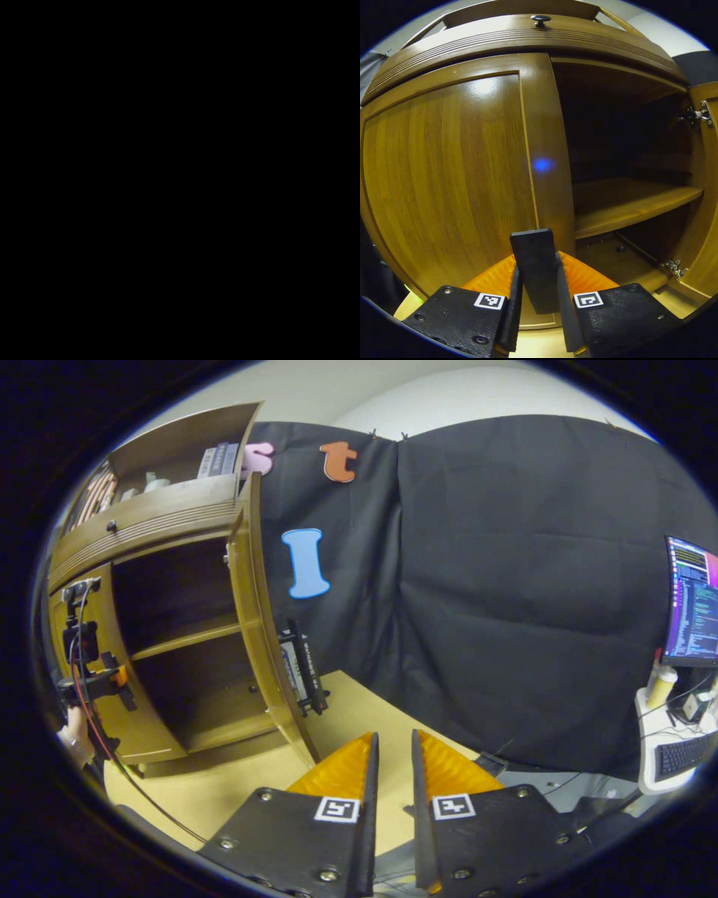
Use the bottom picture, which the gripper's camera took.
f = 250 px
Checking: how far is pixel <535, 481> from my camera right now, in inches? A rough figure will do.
19in.
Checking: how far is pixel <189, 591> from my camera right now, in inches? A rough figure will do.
24in.
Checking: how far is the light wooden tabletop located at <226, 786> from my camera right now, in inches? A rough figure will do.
16in.
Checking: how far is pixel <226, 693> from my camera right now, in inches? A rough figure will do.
28in.
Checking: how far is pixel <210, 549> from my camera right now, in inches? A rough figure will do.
20in.
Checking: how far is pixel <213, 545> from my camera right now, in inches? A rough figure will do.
18in.
